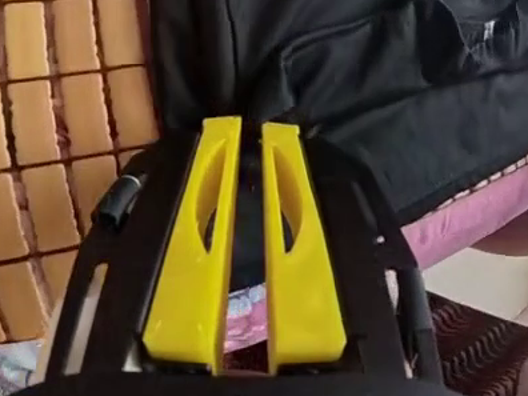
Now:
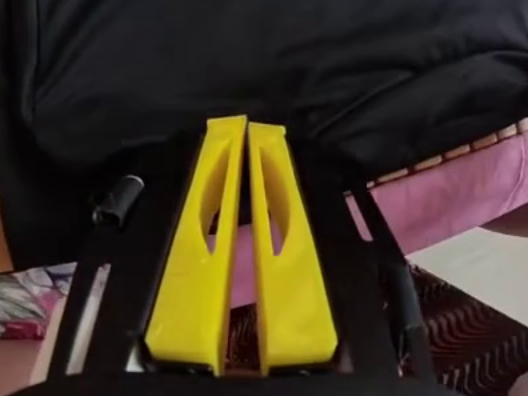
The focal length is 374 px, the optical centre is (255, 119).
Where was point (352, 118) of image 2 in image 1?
[442, 147]
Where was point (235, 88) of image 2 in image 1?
[378, 121]
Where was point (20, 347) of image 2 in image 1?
hidden
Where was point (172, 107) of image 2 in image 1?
[339, 135]
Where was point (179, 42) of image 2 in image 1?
[345, 79]
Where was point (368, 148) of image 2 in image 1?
[450, 170]
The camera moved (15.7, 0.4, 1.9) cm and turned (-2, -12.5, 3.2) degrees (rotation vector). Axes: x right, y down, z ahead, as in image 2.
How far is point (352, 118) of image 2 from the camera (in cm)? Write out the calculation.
In image 1: (442, 147)
Lens distortion: too large to triangulate
Estimated depth ≈ 23.4 cm
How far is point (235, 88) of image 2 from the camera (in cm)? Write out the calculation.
In image 1: (378, 121)
Lens distortion: small
With the camera's turn undone = (378, 121) rotated by (2, 12.5, -3.2) degrees = (477, 97)
Shift in x = 477 - 235 = 242 px
Pixels from centre = 477 - 255 = 222 px
Depth = (focal length × move right - pixels from centre × move ahead) / shift = (374 × 15.7 - 222 × 1.9) / 242 = (5871.8 - 421.8) / 242 = 5450 / 242 = 22.5 cm
